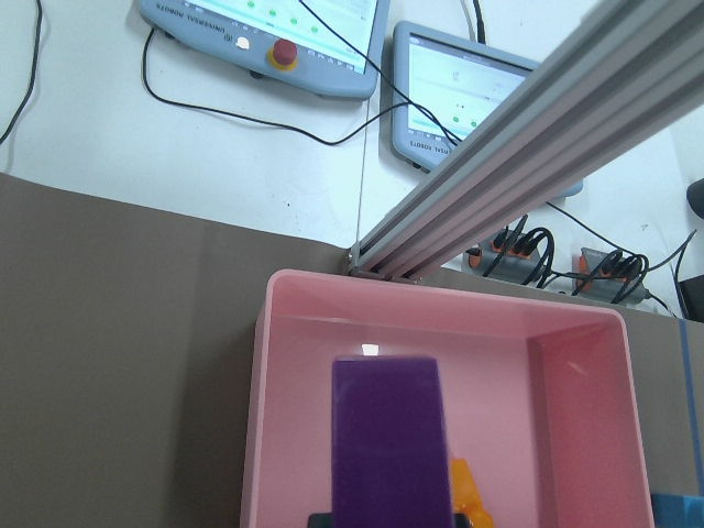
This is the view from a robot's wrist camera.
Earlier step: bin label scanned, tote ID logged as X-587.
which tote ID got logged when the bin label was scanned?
The logged tote ID was X-587.
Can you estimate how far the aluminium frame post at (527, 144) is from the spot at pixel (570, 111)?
3.1 cm
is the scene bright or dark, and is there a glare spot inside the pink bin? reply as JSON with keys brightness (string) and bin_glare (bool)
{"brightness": "bright", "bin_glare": true}
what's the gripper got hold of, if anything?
a purple rectangular block
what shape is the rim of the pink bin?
The rim is rectangular with rounded corners.
